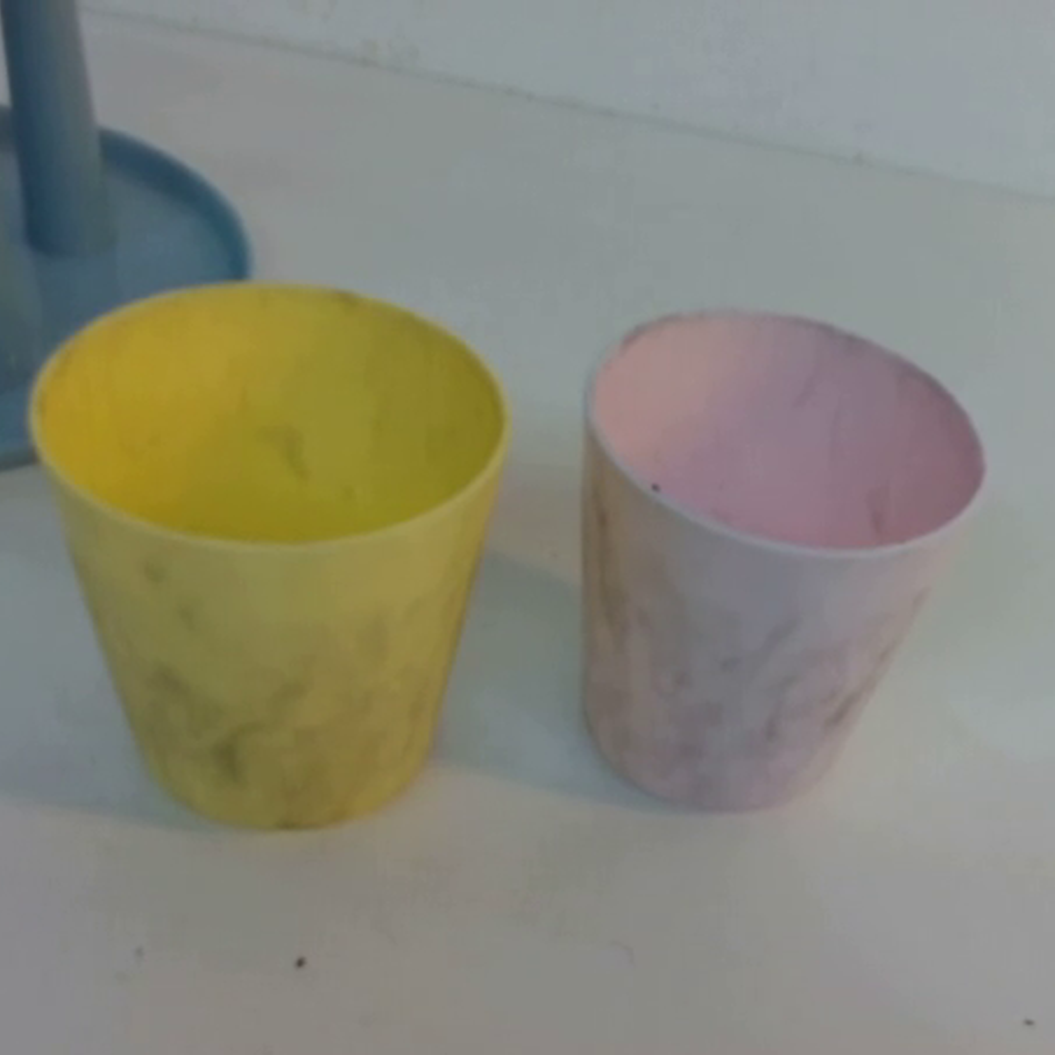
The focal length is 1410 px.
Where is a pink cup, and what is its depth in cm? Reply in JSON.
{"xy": [783, 478], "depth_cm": 31.6}
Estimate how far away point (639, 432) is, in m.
0.29
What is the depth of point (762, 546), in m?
0.24
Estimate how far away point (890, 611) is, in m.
0.26
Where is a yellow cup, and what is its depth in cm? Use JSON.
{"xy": [271, 455], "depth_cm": 28.1}
